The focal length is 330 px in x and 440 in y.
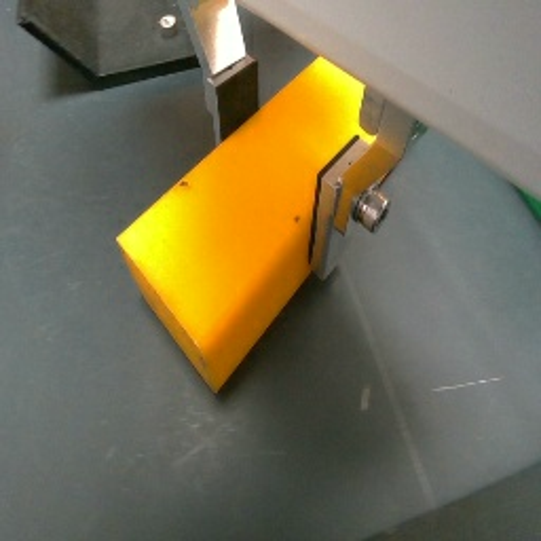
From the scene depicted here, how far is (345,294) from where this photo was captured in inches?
5.72

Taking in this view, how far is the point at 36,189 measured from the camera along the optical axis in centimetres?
16.8

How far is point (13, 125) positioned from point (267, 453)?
194 mm

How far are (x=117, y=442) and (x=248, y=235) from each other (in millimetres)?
75

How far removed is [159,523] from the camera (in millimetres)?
110

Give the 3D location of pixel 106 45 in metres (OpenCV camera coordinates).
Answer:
(-0.099, -0.106, 0.206)

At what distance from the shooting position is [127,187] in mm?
169

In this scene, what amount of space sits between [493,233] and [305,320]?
10.1 centimetres

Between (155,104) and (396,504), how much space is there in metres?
0.19

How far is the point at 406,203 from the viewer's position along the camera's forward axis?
6.57 inches

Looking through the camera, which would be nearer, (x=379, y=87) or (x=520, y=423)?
(x=379, y=87)

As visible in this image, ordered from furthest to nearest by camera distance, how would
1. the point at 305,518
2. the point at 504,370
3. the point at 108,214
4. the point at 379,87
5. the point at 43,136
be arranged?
the point at 43,136 → the point at 108,214 → the point at 504,370 → the point at 305,518 → the point at 379,87

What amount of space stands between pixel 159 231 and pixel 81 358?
0.05m

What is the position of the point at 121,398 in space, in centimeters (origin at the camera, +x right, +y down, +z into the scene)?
(-5.5, 3.7, 12.6)

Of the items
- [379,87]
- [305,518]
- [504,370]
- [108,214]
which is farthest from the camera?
[108,214]

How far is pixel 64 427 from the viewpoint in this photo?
0.12 meters

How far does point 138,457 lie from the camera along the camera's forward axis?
0.12 meters

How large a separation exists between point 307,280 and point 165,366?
2.60 inches

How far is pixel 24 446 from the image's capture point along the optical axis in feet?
0.39

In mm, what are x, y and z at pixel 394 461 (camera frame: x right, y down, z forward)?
(47, 52, 118)

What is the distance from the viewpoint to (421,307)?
14.3cm

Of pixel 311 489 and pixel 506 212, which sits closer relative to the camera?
pixel 311 489
